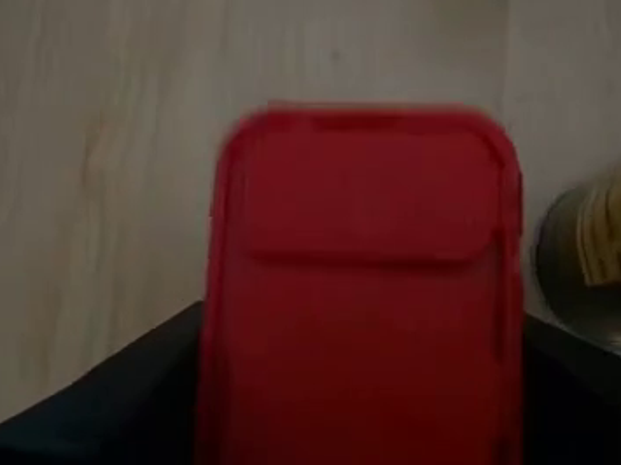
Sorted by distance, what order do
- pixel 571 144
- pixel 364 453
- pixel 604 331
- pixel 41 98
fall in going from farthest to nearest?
pixel 41 98 → pixel 571 144 → pixel 604 331 → pixel 364 453

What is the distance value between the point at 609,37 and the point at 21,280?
0.639 feet

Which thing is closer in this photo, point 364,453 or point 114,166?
point 364,453

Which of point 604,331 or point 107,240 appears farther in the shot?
point 107,240

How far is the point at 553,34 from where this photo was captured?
170 mm

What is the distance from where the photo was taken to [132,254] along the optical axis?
0.571ft

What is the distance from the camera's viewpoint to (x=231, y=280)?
80 millimetres

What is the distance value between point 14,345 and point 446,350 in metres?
0.149

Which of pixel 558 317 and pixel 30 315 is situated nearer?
pixel 558 317

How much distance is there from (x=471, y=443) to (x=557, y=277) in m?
0.084

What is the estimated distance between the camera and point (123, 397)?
6.7 centimetres

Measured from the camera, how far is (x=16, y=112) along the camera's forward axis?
186 millimetres

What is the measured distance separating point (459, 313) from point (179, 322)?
4.5cm

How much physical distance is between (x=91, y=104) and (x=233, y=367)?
136 millimetres

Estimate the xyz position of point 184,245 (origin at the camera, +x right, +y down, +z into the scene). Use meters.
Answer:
(-0.039, 0.004, 0.173)

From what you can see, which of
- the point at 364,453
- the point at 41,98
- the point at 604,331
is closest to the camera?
the point at 364,453

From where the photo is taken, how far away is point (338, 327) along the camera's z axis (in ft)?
0.254

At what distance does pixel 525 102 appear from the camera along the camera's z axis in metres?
0.168

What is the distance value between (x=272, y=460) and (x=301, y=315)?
0.77 inches

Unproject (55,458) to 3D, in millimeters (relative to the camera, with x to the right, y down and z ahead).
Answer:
(-22, 19, 48)

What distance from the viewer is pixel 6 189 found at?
182mm

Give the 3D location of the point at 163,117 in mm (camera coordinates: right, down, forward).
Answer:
(-47, -37, 180)

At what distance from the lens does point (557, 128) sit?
16.6 centimetres
